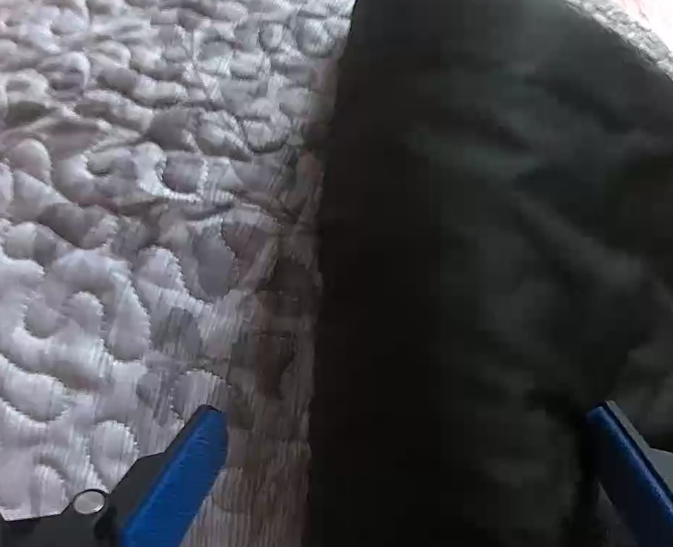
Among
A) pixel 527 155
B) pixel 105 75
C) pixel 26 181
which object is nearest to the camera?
pixel 527 155

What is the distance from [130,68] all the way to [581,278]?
0.195 metres

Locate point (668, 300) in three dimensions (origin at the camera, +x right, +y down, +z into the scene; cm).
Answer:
(11.0, 0.9, 11.9)

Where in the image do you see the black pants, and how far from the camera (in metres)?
[523,249], 0.105 metres

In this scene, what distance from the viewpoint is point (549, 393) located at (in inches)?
3.75

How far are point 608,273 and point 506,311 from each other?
42mm

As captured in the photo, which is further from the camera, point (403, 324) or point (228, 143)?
point (228, 143)

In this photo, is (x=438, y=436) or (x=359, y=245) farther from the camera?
(x=359, y=245)

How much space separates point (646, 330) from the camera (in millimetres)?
111

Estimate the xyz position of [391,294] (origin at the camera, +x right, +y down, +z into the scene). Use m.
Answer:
(0.013, 0.005, 0.108)

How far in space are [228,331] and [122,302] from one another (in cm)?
4.0

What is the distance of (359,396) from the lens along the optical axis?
0.108m

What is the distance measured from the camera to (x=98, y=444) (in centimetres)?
12.9

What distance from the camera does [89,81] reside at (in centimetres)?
16.2

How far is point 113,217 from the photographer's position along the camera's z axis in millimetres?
152

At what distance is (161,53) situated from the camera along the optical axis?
0.579 feet

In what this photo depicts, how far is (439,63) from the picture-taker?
131 mm

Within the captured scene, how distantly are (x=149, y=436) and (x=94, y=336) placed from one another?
39 mm
